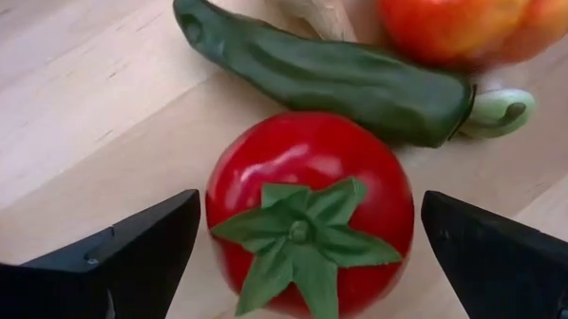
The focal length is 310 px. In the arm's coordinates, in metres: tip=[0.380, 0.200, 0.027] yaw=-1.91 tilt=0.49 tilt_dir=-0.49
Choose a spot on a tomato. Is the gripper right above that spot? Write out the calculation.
Tomato: pixel (308, 208)
Going straight down, the gripper lands at: (303, 205)
Gap right in the picture ≈ -0.004 m
Gap up in the picture ≈ 0.000 m
Picture right, in the arm's axes = (cos(yaw), sin(yaw)) = (cos(-1.91), sin(-1.91)) = (-0.333, -0.943)
Picture up, in the arm's axes = (-sin(yaw), cos(yaw)) = (0.943, -0.333)
Move = gap right * picture right + gap up * picture up = -0.004 * (-0.333, -0.943) + 0.000 * (0.943, -0.333) = (0.001, 0.004) m
Target = tip + move = (0.380, 0.200) + (0.001, 0.004) = (0.381, 0.204) m
Distance to move = sqrt(0.001^2 + 0.004^2) = 0.004 m
Lined up (within 0.02 m)? 0.004 < 0.02, so yes
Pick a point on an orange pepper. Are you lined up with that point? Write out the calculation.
Orange pepper: pixel (458, 15)
Going straight down, the gripper lands at: (303, 205)
Gap right in the picture ≈ 0.051 m
Gap up in the picture ≈ 0.064 m
Picture right, in the arm's axes = (cos(yaw), sin(yaw)) = (cos(-1.91), sin(-1.91)) = (-0.333, -0.943)
Picture up, in the arm's axes = (-sin(yaw), cos(yaw)) = (0.943, -0.333)
Move = gap right * picture right + gap up * picture up = 0.051 * (-0.333, -0.943) + 0.064 * (0.943, -0.333) = (0.043, -0.069) m
Target = tip + move = (0.380, 0.200) + (0.043, -0.069) = (0.423, 0.131) m
Distance to move = sqrt(0.043^2 + (-0.069)^2) = 0.081 m
Lined up (within 0.02 m)? 0.081 >= 0.02, so no
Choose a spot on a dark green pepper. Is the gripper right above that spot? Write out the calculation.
Dark green pepper: pixel (325, 72)
Going straight down, the gripper lands at: (303, 205)
Gap right in the picture ≈ 0.008 m
Gap up in the picture ≈ 0.049 m
Picture right, in the arm's axes = (cos(yaw), sin(yaw)) = (cos(-1.91), sin(-1.91)) = (-0.333, -0.943)
Picture up, in the arm's axes = (-sin(yaw), cos(yaw)) = (0.943, -0.333)
Move = gap right * picture right + gap up * picture up = 0.008 * (-0.333, -0.943) + 0.049 * (0.943, -0.333) = (0.044, -0.024) m
Target = tip + move = (0.380, 0.200) + (0.044, -0.024) = (0.424, 0.176) m
Distance to move = sqrt(0.044^2 + (-0.024)^2) = 0.050 m
Lined up (within 0.02 m)? 0.050 >= 0.02, so no
